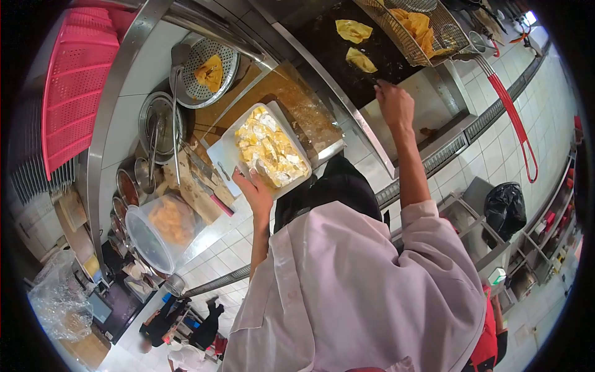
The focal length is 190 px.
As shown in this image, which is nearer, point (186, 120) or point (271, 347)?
point (271, 347)

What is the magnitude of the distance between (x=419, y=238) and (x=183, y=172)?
764mm

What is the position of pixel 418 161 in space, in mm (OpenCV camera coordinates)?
(273, -55, 364)

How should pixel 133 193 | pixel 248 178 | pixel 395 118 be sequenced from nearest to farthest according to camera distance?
pixel 395 118 < pixel 248 178 < pixel 133 193

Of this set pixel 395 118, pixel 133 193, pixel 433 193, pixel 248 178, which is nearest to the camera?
pixel 395 118

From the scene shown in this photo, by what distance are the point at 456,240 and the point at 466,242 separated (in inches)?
48.14

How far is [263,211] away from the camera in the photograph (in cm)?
50.2

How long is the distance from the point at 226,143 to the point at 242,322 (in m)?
0.446

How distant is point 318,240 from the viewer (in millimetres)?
290

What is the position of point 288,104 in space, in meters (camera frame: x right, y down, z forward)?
(-0.028, -0.230, 0.501)

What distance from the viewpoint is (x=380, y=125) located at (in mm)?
545

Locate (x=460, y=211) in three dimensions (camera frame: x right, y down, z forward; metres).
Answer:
(1.386, 0.214, 1.165)

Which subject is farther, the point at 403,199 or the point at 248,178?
the point at 248,178

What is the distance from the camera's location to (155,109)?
20.78 inches

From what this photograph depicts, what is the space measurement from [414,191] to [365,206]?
150mm

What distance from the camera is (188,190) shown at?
65.6 centimetres

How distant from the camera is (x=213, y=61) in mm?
425

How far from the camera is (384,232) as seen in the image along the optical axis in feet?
1.167

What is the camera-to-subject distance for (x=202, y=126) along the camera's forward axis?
0.573 metres

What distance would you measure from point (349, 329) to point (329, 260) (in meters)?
0.108

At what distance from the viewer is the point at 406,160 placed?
369 mm

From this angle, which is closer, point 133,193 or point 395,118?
point 395,118

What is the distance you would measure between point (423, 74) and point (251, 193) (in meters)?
0.683
